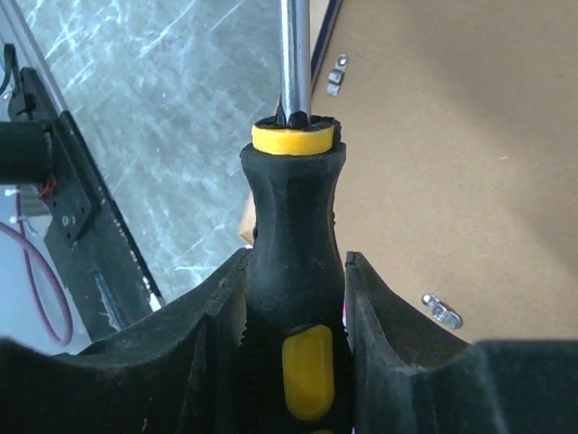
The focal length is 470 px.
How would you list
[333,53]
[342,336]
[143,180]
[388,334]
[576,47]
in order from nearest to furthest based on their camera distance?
[388,334] → [342,336] → [576,47] → [333,53] → [143,180]

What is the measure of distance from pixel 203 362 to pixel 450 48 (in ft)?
0.641

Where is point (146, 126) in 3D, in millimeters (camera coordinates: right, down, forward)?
(-119, -76, 401)

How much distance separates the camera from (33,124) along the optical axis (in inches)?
19.05

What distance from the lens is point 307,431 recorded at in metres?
0.106

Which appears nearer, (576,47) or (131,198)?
(576,47)

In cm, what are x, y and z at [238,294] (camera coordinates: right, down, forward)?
(-1.2, 1.9, 11.6)

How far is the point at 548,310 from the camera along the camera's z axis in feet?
0.665

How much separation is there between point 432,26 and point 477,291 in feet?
0.430

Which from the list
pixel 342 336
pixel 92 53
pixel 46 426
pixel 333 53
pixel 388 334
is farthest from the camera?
pixel 92 53

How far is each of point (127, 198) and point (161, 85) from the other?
10.8 centimetres

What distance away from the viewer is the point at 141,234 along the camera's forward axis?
1.375ft

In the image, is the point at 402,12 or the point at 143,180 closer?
the point at 402,12

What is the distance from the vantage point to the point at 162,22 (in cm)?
37.5

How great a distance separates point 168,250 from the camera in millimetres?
396

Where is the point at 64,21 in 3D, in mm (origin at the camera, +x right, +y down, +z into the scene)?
(-223, -195, 474)

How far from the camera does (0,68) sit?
57.3 centimetres

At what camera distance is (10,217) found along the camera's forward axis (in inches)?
22.44

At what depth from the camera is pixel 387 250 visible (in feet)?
0.829

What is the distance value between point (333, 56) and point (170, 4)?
173 mm

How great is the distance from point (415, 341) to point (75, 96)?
0.480 meters

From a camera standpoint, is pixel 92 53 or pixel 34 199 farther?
pixel 34 199

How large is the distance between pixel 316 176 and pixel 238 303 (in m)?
0.039
